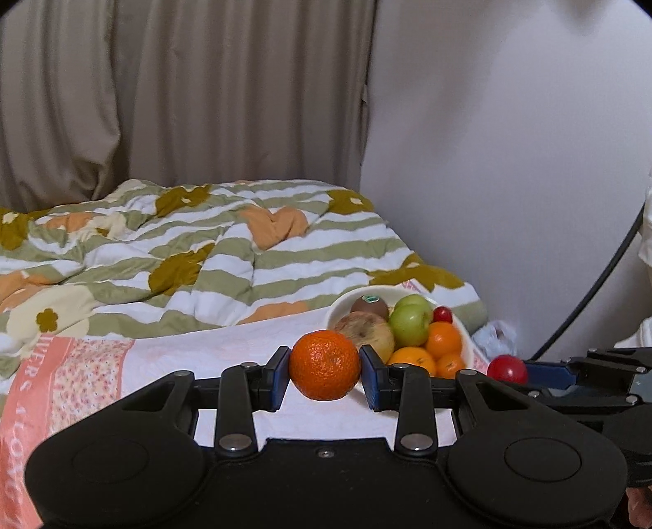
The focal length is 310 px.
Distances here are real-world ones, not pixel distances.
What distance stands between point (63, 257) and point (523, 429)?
3.468ft

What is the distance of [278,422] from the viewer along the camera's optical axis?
0.292 metres

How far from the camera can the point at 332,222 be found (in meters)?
1.026

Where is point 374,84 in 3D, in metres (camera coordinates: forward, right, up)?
(1.198, 0.212, 0.807)

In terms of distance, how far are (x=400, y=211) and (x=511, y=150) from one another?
570 mm

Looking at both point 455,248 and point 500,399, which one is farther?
point 455,248

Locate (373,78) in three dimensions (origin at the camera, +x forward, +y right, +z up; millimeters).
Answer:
(1189, 209, 840)

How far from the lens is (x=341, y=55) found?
3.833 ft

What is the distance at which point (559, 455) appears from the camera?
42mm

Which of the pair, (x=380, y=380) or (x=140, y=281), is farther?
(x=140, y=281)

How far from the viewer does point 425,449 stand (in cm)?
5.6

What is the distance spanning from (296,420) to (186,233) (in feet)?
2.451

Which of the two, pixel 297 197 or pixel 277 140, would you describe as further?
pixel 277 140

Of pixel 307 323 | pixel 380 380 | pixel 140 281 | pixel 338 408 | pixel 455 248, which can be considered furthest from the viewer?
pixel 455 248

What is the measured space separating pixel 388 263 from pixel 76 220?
1056mm

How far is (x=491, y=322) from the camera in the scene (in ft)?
2.731

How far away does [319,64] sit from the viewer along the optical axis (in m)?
1.185

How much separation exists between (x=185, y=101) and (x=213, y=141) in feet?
0.762

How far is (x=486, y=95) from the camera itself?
0.719m

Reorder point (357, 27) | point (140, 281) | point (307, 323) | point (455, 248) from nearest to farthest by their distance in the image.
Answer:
point (307, 323) < point (140, 281) < point (455, 248) < point (357, 27)

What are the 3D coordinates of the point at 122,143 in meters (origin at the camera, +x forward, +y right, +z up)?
(1.022, -0.853, 0.528)

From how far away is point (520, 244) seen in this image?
28.77 inches

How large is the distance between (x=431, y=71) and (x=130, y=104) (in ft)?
3.808
